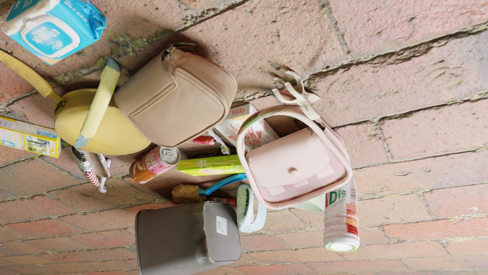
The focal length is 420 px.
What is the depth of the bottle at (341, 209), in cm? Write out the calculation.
Opposite edges: (352, 176), (357, 249)
True size across the line of sight ~ 14.7 cm
Size in the image = sqrt((357 - 352)**2 + (249 - 176)**2) = 73 px
Depth = focal length * true size / size in the image = 420 * 14.7 / 73 = 84.6 cm
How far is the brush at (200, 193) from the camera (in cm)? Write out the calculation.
Opposite edges: (171, 192), (246, 178)
True size across the line of sight ~ 19.5 cm
Size in the image = sqrt((246 - 171)**2 + (192 - 178)**2) = 76 px
Depth = focal length * true size / size in the image = 420 * 19.5 / 76 = 107.8 cm
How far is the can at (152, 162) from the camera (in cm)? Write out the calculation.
Opposite edges: (130, 176), (178, 149)
True size across the line of sight ~ 12.8 cm
Size in the image = sqrt((178 - 130)**2 + (176 - 149)**2) = 55 px
Depth = focal length * true size / size in the image = 420 * 12.8 / 55 = 97.7 cm
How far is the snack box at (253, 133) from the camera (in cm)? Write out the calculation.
Opposite edges: (231, 108), (263, 145)
True size across the line of sight ~ 9.7 cm
Size in the image = sqrt((263 - 231)**2 + (145 - 108)**2) = 49 px
Depth = focal length * true size / size in the image = 420 * 9.7 / 49 = 83.1 cm
